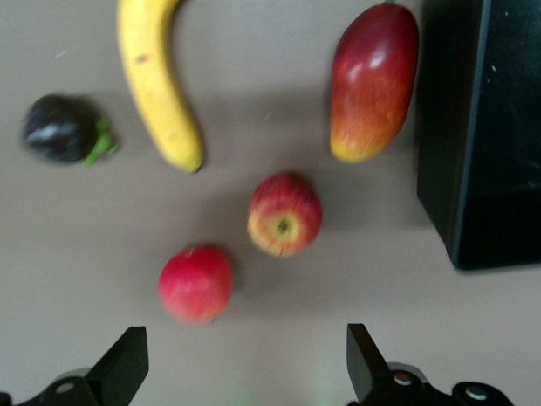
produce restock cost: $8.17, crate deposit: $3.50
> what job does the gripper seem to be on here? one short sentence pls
It looks set to pick up the produce, perhaps to put it in the black box.
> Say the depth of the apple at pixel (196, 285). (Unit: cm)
Approximately 33.7 centimetres.
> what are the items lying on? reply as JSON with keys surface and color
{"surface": "plain flat surface", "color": "grey"}
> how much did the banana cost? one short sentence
I can't tell the banana's price from a photo.
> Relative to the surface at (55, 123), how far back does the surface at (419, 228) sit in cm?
Estimated 8.3 centimetres.
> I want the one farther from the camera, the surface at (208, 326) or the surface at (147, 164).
The surface at (208, 326) is the farther one.
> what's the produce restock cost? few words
$8.17 for the restock
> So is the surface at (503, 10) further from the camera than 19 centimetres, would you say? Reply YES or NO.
YES
